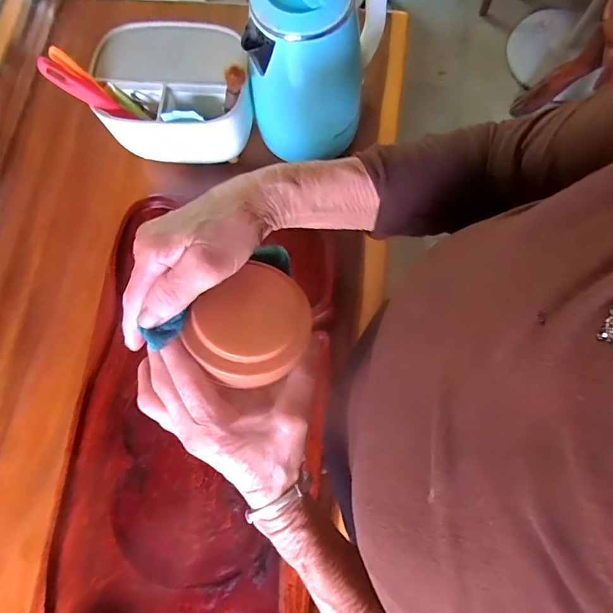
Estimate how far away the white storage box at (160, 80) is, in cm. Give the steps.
Endpoints: (92, 109), (252, 109)
Actual span ≈ 23.1 cm
Span in pixels = 252 − 92 = 160 px
Focal length ≈ 410 px
Depth = focal length × actual span ÷ span in pixels = 410 × 23.1 ÷ 160 = 59.2 cm
